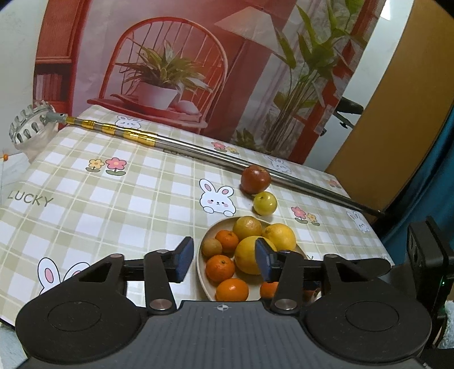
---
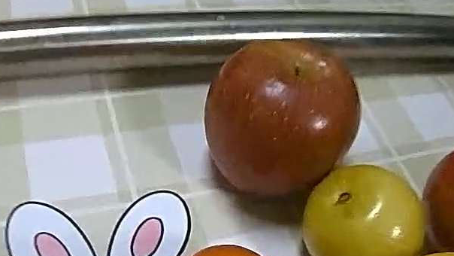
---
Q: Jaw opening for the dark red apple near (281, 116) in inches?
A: 2.5 inches
